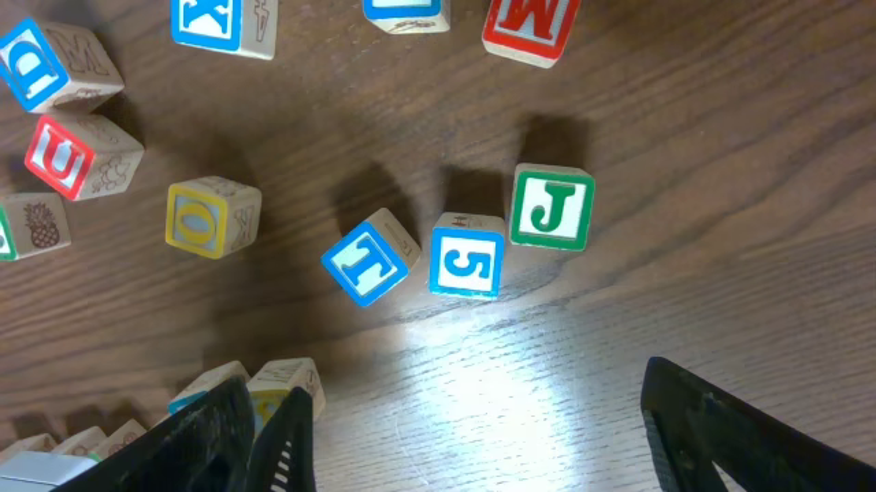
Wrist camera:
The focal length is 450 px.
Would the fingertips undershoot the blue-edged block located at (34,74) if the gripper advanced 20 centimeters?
nope
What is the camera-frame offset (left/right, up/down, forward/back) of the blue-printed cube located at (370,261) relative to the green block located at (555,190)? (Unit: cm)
left by 7.5 centimeters, down by 2.8 centimeters, forward by 2.1 centimeters
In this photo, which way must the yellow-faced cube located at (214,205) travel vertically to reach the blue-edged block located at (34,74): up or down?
up
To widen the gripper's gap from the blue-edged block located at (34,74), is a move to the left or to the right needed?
right
